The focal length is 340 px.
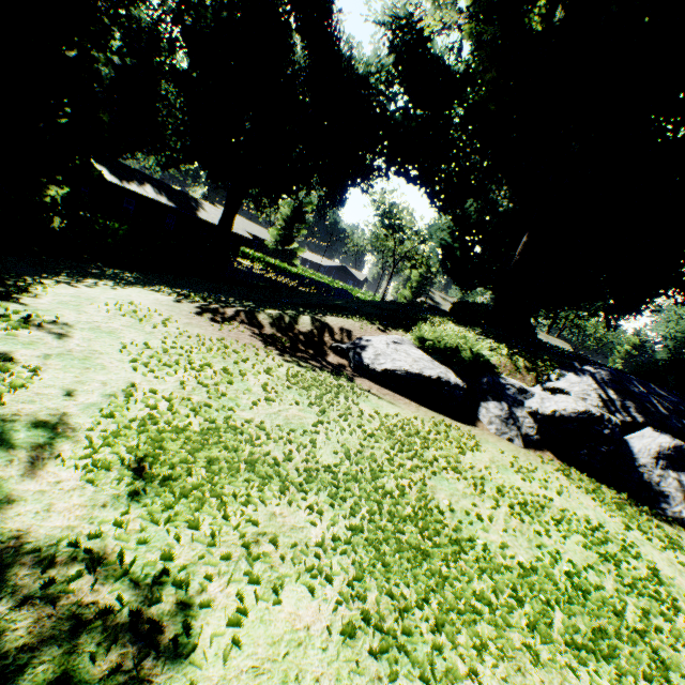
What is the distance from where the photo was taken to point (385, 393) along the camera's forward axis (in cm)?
957

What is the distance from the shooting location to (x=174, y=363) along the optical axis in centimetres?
600

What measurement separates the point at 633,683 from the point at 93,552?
4.95 metres

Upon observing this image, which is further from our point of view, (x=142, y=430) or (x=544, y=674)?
(x=142, y=430)

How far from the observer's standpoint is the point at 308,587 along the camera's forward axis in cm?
286

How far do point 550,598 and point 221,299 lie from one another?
1244 cm

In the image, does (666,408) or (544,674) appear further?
(666,408)

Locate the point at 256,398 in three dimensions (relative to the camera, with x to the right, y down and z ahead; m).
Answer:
(-1.52, 0.99, 6.05)

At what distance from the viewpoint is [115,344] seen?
596 centimetres

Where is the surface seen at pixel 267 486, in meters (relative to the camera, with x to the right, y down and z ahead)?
(-0.87, 1.66, 3.94)

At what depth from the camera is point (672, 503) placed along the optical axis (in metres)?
8.67

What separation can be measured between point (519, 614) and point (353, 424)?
3.70m

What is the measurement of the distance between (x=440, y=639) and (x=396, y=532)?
1201 mm

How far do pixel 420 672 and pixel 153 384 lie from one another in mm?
4662

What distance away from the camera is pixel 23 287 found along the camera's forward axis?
728 centimetres

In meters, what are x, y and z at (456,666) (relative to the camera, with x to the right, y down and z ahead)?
(0.89, 2.54, 2.68)

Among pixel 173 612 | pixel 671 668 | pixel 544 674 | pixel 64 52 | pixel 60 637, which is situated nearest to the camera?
pixel 60 637

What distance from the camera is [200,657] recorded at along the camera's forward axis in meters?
2.13

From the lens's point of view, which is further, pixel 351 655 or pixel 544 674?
pixel 544 674

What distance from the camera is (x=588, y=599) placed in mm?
4148

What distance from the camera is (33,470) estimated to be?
295cm

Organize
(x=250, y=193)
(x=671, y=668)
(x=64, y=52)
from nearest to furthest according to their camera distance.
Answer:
(x=671, y=668)
(x=64, y=52)
(x=250, y=193)

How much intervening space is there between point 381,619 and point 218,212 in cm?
5316
